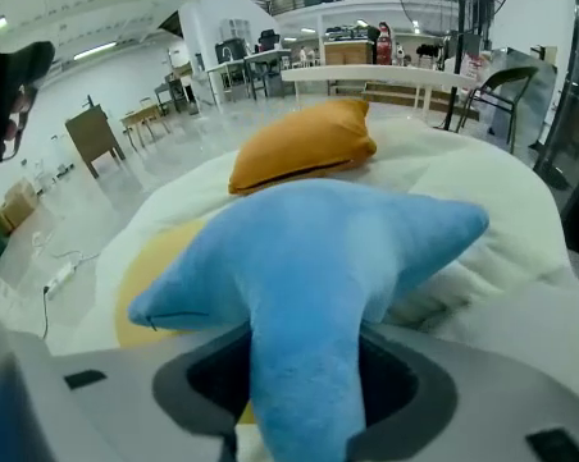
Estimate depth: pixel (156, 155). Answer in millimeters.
1701 millimeters.

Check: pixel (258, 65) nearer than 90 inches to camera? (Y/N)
N.

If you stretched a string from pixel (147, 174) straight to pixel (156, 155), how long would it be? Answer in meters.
0.514 meters.

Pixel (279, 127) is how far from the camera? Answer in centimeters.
39.3 centimeters.

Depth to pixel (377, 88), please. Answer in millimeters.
2027 millimeters.

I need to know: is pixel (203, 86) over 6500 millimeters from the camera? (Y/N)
N.

